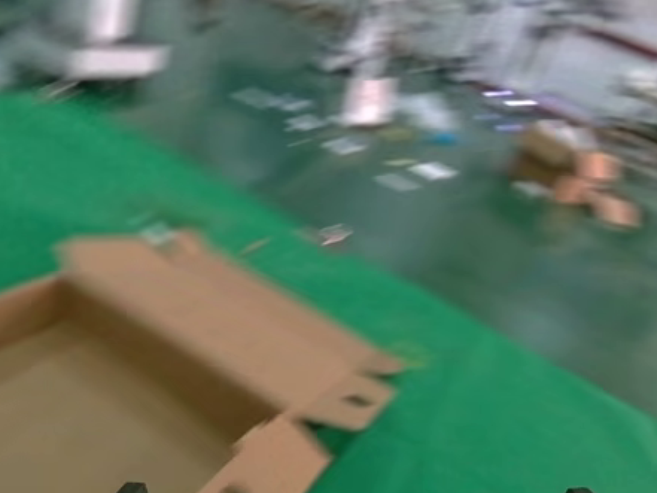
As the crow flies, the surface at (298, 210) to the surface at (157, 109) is 1.09 meters.
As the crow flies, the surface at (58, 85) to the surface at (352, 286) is 2.84 meters.
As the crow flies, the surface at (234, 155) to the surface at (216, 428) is 2.68 meters.
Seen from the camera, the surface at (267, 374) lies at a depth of 0.47 meters.
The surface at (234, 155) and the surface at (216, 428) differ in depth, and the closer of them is the surface at (216, 428).
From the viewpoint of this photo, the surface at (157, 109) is 3.20 meters away.
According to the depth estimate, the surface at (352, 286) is 0.74 meters from the camera.
